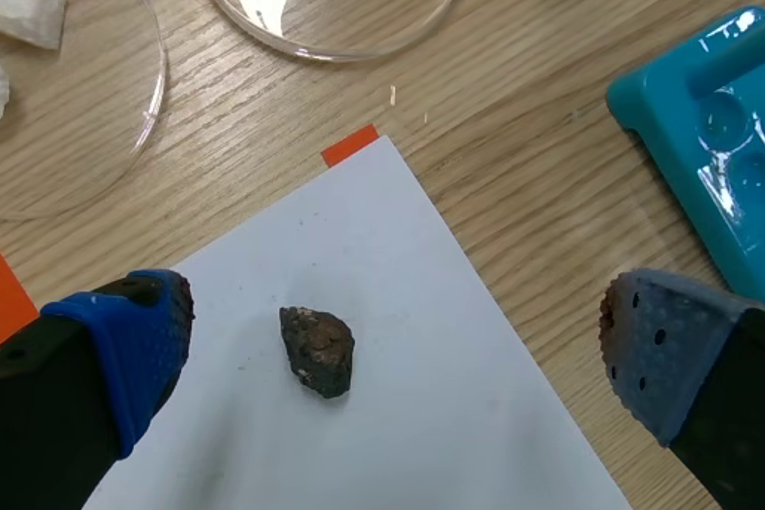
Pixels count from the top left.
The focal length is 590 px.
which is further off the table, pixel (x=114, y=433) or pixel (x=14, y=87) pixel (x=114, y=433)
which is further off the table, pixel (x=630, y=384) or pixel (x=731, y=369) pixel (x=731, y=369)
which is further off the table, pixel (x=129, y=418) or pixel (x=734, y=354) pixel (x=734, y=354)
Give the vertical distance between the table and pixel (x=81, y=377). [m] 0.090 meters
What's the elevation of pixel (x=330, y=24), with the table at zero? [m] 0.000 meters
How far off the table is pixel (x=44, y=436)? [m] 0.096 meters
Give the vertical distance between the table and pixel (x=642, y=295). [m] 0.086 meters
